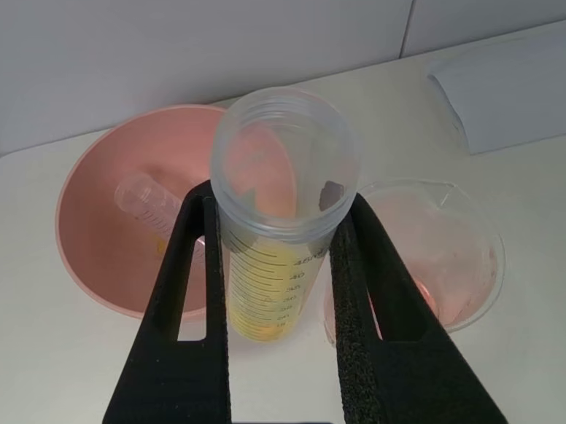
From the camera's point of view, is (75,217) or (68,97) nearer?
(75,217)

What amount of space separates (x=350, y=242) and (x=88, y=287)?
0.20 metres

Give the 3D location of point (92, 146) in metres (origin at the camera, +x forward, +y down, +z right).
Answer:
(0.303, -0.044, -0.127)

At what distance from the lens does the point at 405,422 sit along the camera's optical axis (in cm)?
6.8

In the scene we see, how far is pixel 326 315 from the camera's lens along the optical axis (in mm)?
319

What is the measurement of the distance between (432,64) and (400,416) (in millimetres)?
408

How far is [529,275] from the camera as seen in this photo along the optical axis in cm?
33.6

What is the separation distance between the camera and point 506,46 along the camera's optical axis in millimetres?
428

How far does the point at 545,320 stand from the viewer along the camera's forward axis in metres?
0.32

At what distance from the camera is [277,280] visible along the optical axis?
4.90 inches

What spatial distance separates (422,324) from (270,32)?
330 mm

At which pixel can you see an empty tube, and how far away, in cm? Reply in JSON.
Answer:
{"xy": [148, 202], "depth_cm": 31.7}

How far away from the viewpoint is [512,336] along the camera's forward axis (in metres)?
0.32

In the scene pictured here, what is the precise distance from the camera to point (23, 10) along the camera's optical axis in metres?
0.29

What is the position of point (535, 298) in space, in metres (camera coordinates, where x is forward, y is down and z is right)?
(0.329, 0.057, 0.165)

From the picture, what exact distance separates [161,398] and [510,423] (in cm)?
28.9

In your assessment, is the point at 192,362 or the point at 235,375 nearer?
the point at 192,362

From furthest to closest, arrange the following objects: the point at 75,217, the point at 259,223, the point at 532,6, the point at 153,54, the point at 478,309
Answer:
the point at 532,6 > the point at 153,54 > the point at 75,217 > the point at 478,309 > the point at 259,223
